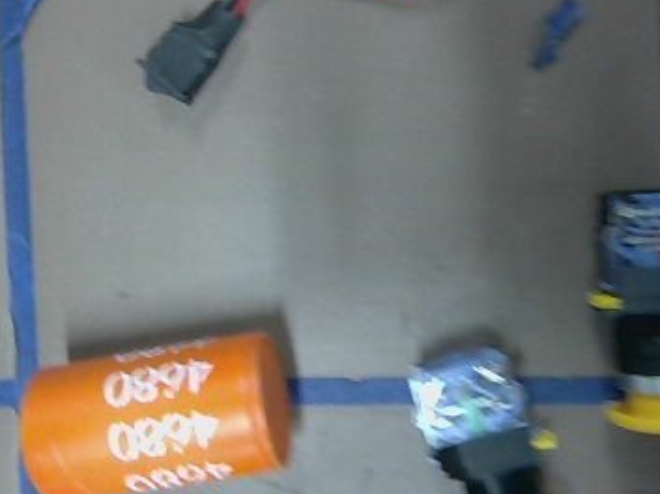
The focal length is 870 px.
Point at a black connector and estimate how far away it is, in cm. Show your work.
Position in the image: (191, 45)
Edge pixels: (157, 93), (221, 3)
Apparent size = sqrt((221 - 157)**2 + (93 - 3)**2) = 110 px
Physical size ~ 3.9 cm
Distance = focal length * physical size / apparent size = 870 * 3.9 / 110 = 30.8 cm
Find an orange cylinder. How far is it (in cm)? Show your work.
Position in the image: (167, 418)
Edge pixels: (22, 439), (286, 399)
Apparent size = sqrt((286 - 22)**2 + (439 - 399)**2) = 267 px
Physical size ~ 8.7 cm
Distance = focal length * physical size / apparent size = 870 * 8.7 / 267 = 28.3 cm
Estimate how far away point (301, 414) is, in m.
0.32
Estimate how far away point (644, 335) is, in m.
0.28
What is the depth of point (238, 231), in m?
0.32
